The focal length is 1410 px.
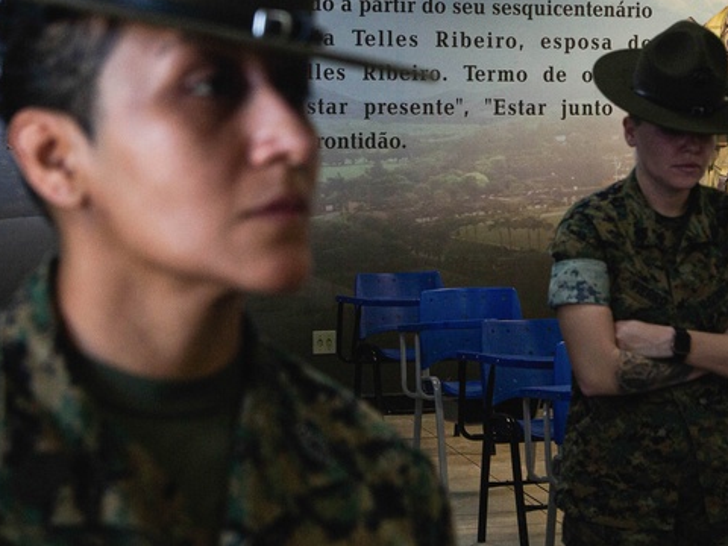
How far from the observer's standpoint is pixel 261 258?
33.1 inches

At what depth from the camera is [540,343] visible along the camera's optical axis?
18.2 ft

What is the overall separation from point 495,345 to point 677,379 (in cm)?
267

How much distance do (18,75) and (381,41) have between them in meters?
8.03

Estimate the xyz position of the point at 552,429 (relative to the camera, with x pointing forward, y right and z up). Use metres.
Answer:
(5.01, 0.67, -0.56)

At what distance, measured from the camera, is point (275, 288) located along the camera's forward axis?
850mm

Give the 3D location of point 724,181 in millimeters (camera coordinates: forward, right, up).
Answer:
(9118, 2356, 599)

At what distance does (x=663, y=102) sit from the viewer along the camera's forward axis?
2.89 metres

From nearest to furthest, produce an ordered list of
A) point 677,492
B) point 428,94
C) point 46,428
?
point 46,428
point 677,492
point 428,94

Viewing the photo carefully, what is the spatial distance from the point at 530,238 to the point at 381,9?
1748 millimetres

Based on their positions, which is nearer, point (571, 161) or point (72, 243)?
point (72, 243)

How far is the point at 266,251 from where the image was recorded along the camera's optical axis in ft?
2.76

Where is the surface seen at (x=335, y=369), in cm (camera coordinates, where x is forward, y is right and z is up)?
(889, -18, -60)

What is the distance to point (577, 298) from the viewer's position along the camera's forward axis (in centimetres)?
287

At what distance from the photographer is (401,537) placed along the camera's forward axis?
3.05ft

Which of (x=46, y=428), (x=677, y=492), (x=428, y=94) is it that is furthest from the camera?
(x=428, y=94)

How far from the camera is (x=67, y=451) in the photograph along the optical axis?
2.63ft

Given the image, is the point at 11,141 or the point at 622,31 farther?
the point at 622,31

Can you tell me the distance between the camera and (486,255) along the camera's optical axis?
29.5 feet

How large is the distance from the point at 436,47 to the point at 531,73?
648mm

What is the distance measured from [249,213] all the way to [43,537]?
0.22 metres

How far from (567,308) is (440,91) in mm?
6053

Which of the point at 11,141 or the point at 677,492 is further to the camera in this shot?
the point at 677,492
